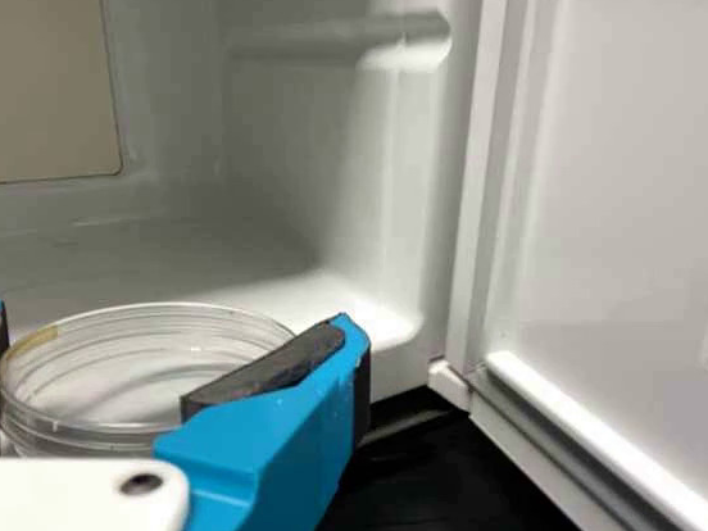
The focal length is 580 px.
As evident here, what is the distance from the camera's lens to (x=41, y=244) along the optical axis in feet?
1.507

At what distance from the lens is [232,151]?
527 mm

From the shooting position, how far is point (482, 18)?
0.261 metres

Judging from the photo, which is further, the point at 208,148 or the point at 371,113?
the point at 208,148

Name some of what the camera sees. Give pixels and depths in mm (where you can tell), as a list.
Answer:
- petri dish (118, 381)
- incubator (348, 163): 374 mm

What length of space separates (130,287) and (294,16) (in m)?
0.222

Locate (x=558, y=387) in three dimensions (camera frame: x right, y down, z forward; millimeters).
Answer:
(89, 53, 256)

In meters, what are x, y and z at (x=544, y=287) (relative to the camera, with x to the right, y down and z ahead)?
(0.084, 0.010, 0.258)

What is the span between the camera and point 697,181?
188 mm

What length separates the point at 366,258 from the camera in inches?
14.53

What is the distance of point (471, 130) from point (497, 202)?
3.6 centimetres

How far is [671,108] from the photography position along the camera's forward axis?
194mm

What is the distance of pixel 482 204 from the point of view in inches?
11.13

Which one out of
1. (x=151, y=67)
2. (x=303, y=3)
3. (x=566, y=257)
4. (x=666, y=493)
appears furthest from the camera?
(x=151, y=67)

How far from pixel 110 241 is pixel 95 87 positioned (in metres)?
0.125

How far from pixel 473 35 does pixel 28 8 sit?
34.5cm

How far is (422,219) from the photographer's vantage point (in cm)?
31.2
